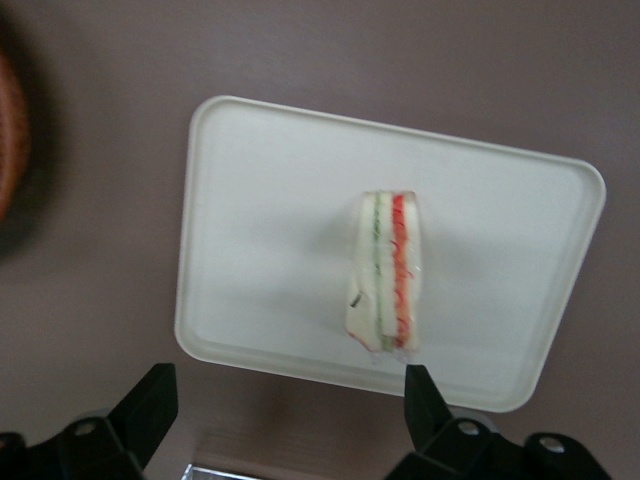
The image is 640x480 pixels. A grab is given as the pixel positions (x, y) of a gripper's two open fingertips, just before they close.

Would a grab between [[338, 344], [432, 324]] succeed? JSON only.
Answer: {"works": true}

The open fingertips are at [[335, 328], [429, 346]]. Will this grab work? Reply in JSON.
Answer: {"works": true}

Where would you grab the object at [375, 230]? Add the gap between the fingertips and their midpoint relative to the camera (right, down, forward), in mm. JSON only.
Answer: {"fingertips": [[345, 297], [434, 309]], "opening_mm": 73, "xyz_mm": [54, 47, 313]}

